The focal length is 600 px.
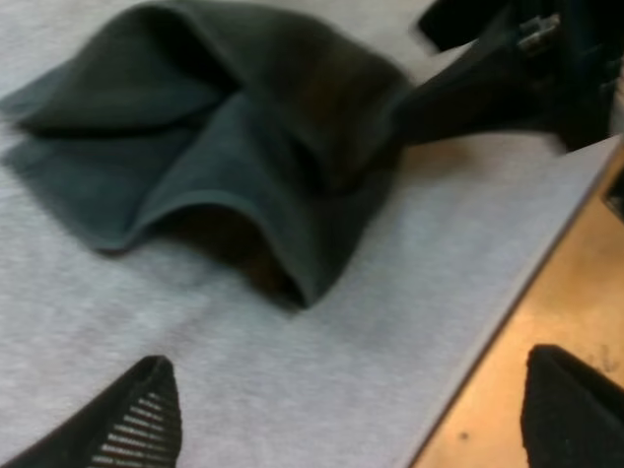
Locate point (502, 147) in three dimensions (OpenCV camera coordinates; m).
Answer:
(0.145, -0.066, 0.459)

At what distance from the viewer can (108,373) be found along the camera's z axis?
0.292m

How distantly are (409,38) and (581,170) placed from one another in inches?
6.88

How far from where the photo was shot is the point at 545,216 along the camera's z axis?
0.451 metres

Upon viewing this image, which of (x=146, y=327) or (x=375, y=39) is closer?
(x=146, y=327)

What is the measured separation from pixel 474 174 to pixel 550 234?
0.245ft

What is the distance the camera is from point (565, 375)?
0.277ft

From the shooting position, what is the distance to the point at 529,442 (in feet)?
0.319

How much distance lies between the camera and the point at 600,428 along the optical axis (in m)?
0.075

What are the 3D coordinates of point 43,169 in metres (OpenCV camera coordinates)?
(-0.139, -0.033, 0.319)

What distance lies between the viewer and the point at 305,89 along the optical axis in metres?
0.354

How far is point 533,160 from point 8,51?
366 millimetres

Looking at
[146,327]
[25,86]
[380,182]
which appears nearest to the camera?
[146,327]

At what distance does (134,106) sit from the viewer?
33.9 centimetres

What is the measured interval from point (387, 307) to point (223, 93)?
0.163 meters

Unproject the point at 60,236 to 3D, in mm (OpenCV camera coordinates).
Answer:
(-127, 2, 309)

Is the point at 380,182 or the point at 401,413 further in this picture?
the point at 380,182

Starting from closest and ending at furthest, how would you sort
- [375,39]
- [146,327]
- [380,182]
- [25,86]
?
[146,327] < [25,86] < [380,182] < [375,39]

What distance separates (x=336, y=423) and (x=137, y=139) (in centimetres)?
19.3

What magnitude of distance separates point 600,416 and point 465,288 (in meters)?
0.329

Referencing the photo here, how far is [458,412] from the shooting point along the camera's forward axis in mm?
360

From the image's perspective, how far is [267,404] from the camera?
0.316 meters
